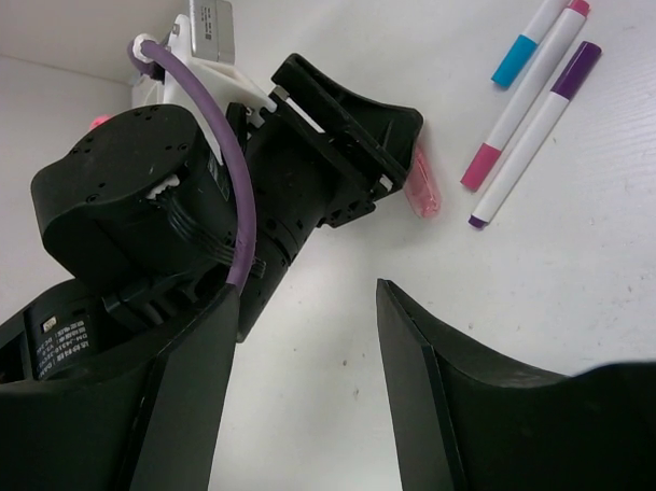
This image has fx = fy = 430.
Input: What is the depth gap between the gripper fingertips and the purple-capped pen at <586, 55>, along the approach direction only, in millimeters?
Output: 148
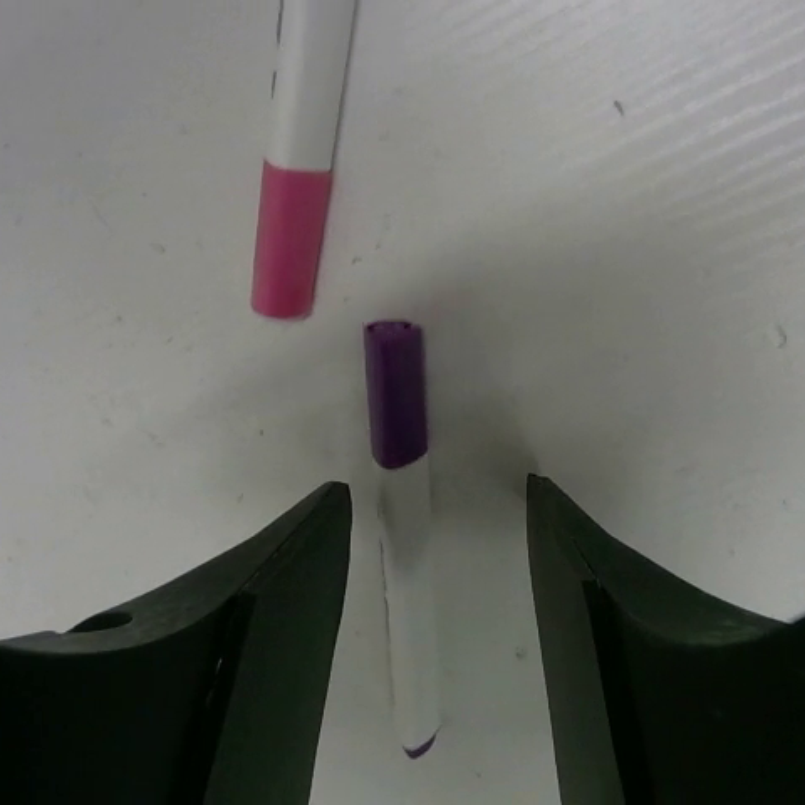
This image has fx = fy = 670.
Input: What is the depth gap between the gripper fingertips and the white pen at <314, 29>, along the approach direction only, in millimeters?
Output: 51
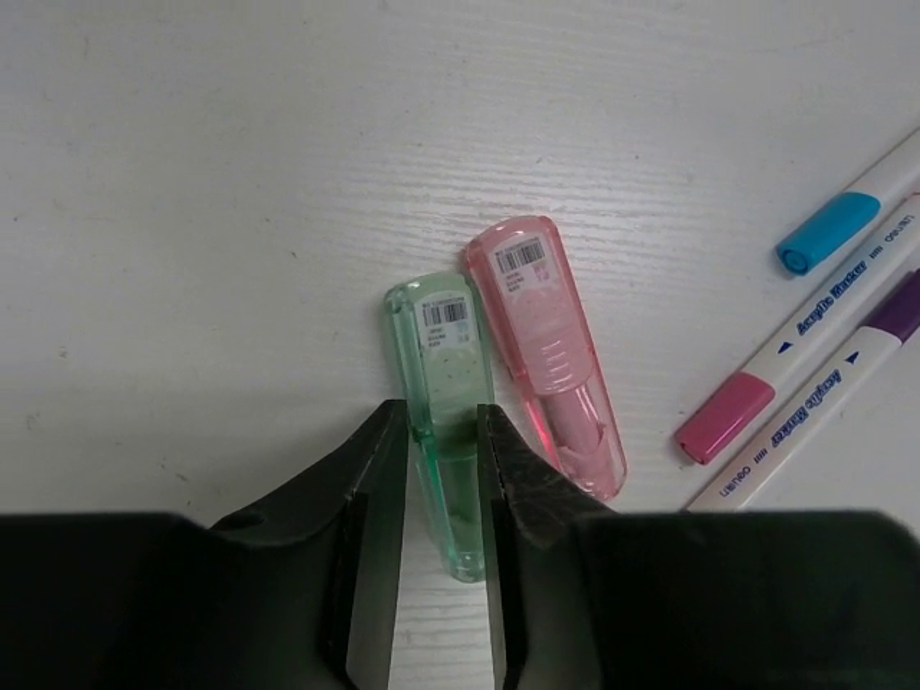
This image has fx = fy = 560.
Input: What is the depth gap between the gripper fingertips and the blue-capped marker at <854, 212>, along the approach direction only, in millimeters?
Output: 61
